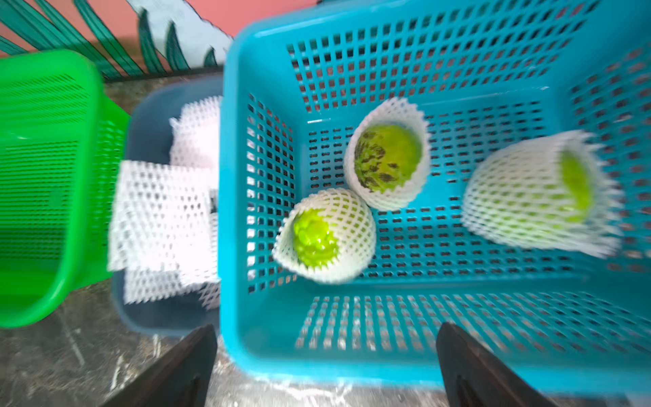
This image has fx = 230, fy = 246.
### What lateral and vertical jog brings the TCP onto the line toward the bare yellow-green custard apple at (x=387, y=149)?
right 5.4 cm, then up 4.3 cm

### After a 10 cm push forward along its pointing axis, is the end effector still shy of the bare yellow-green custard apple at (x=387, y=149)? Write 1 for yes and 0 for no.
1

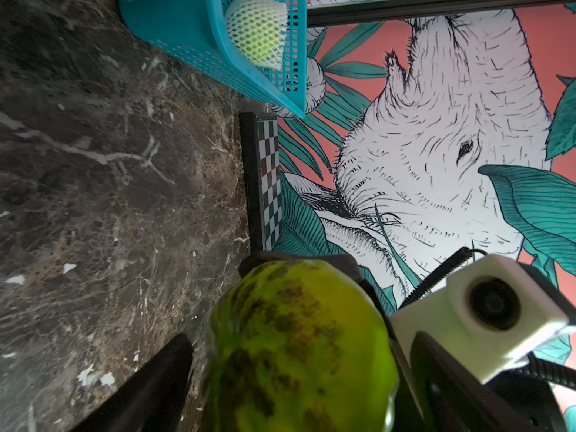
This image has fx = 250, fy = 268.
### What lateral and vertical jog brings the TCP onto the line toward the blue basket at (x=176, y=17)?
left 8.9 cm, then up 11.9 cm

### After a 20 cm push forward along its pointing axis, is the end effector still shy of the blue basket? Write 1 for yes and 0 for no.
0

